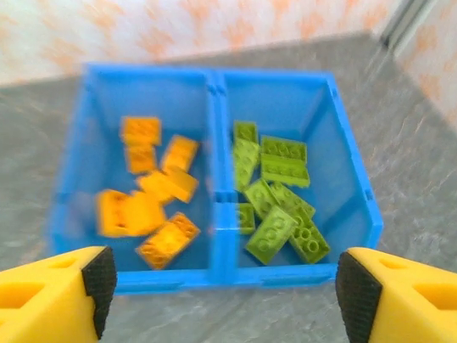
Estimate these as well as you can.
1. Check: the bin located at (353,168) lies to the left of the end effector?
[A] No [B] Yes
[A]
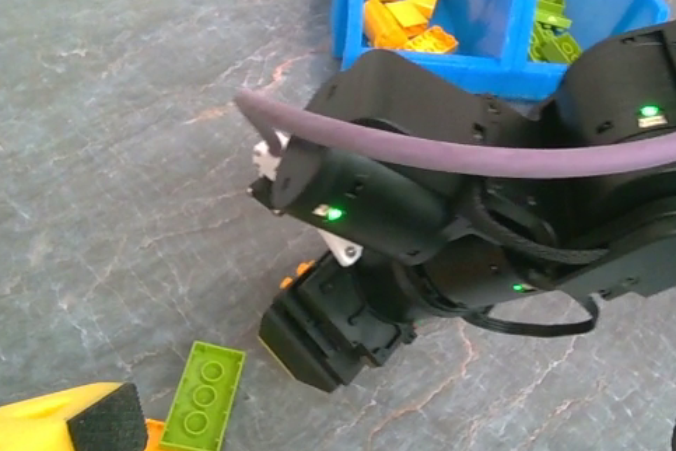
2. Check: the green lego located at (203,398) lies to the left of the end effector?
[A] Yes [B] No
[A]
